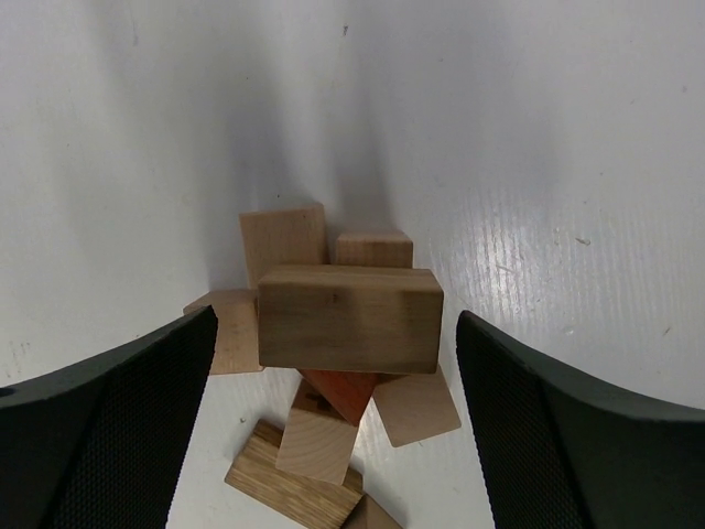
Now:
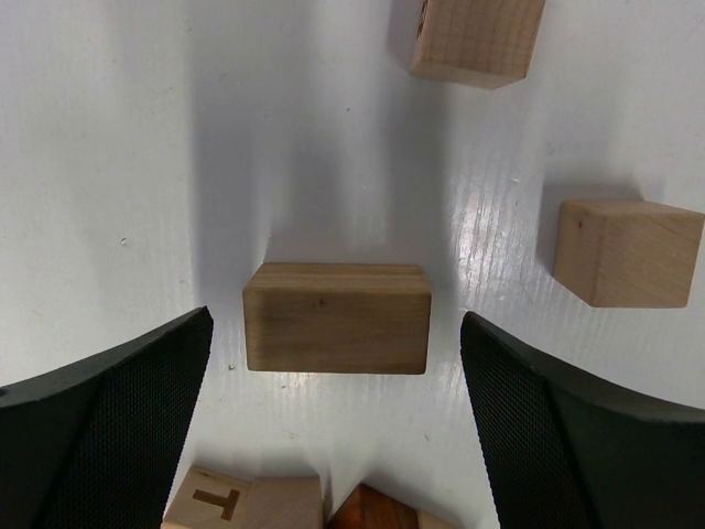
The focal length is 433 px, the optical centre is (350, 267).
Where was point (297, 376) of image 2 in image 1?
hidden
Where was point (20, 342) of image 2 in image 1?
hidden
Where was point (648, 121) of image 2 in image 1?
[506, 142]
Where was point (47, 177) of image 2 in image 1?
[74, 303]
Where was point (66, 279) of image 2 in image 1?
hidden
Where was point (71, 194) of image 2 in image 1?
[92, 311]
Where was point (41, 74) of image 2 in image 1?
[57, 230]
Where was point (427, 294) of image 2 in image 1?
moved
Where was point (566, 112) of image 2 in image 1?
[441, 153]
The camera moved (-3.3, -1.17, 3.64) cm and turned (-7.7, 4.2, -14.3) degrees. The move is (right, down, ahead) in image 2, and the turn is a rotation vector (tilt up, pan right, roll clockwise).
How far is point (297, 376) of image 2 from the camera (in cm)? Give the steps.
Match in image 1: hidden, so can't triangulate
Estimated depth ≈ 17.5 cm
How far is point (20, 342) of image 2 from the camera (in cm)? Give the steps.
Match in image 1: hidden, so can't triangulate
Estimated depth ≈ 17.4 cm
